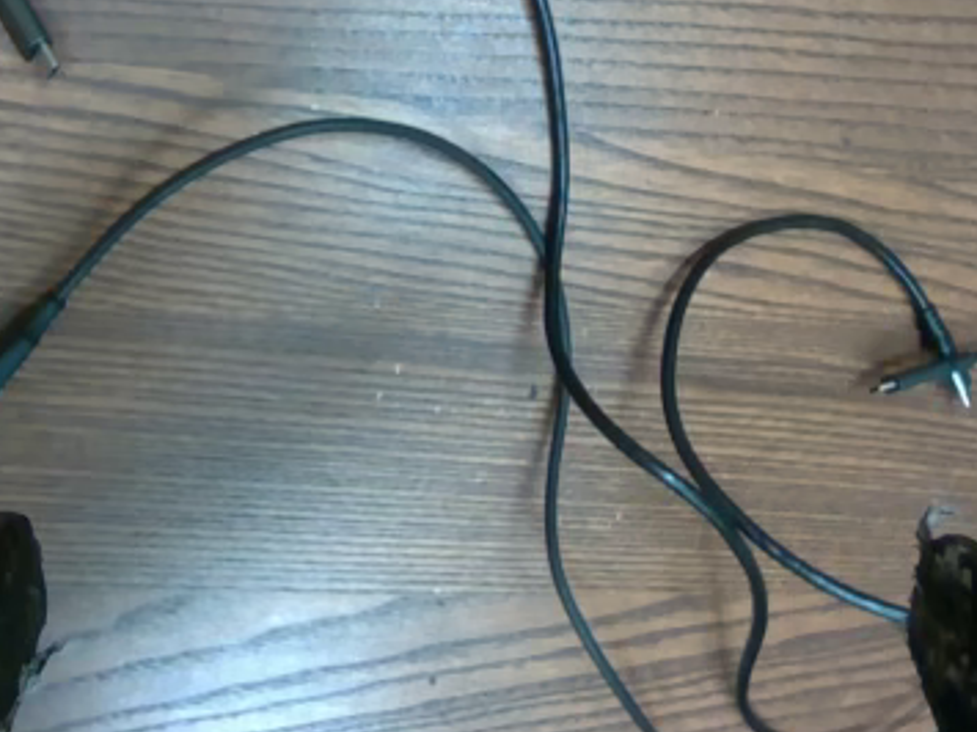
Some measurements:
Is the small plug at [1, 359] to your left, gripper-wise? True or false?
True.
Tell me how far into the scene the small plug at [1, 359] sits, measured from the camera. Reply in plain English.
From the viewpoint of this photo, the small plug at [1, 359] is 25.6 cm away.
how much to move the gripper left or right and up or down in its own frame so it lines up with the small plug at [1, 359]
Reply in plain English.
The alignment correction needed for the small plug at [1, 359] in the gripper's own frame is 14.1 cm to the left and 6.8 cm down.
